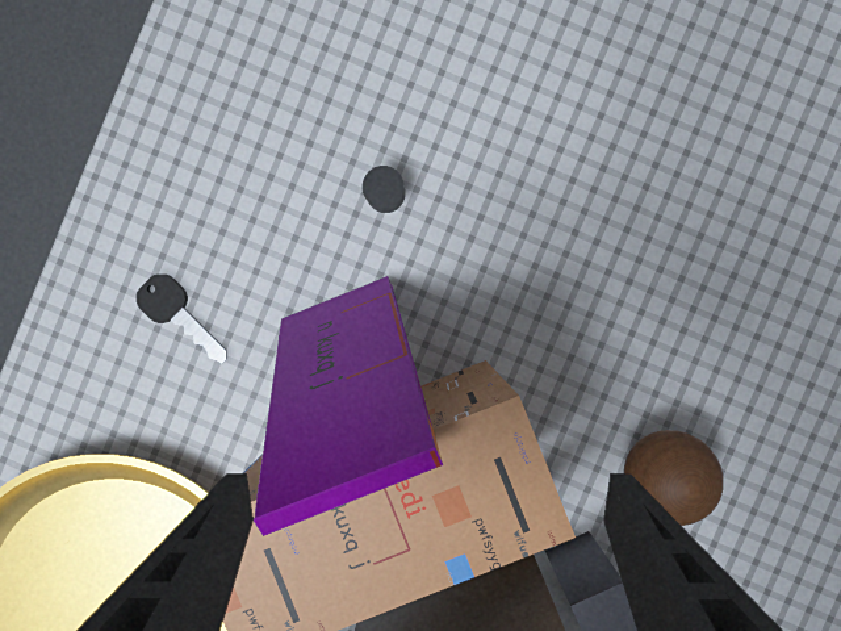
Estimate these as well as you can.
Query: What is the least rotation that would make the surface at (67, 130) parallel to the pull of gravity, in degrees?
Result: Approximately 90°
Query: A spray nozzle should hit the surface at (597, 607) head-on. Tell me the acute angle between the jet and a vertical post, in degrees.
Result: Approximately 0°
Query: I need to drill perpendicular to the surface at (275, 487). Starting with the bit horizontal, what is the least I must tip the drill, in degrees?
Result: Approximately 24°
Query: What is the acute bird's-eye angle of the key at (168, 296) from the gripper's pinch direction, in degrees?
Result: Approximately 45°
